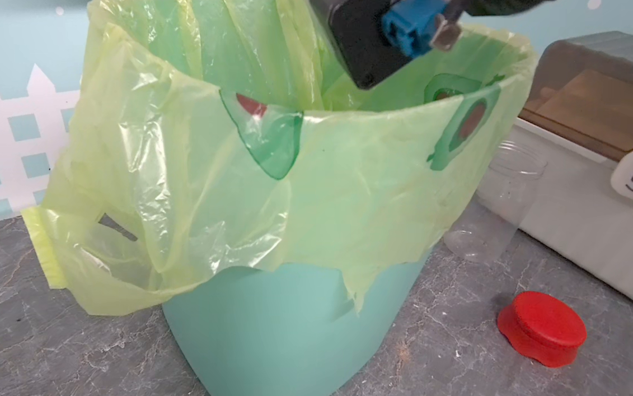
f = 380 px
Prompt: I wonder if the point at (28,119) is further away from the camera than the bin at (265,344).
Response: yep

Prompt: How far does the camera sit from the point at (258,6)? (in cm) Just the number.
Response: 29.6

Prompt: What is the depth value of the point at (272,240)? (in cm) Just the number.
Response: 13.9

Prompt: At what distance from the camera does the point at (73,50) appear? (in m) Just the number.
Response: 0.423

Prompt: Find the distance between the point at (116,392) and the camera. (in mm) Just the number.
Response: 282

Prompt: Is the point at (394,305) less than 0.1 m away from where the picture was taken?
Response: nope

